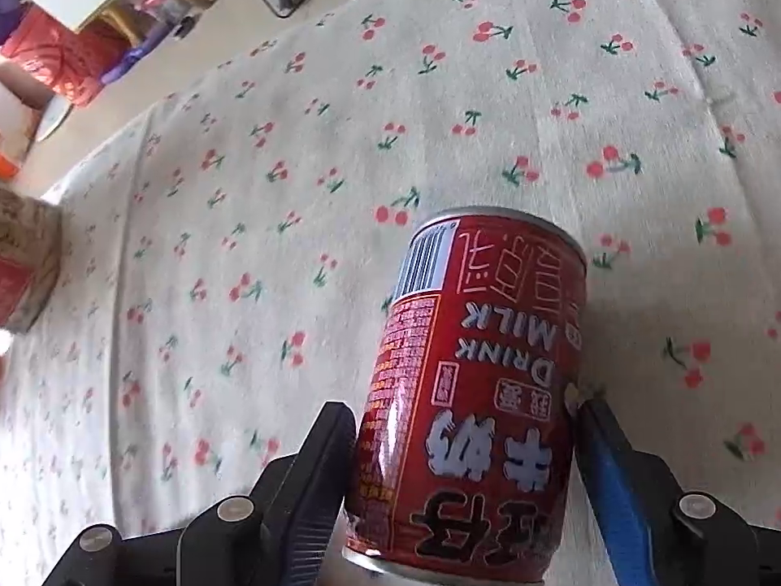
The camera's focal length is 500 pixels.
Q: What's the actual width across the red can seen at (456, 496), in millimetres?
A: About 43 millimetres
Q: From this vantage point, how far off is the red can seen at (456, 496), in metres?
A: About 0.090 metres
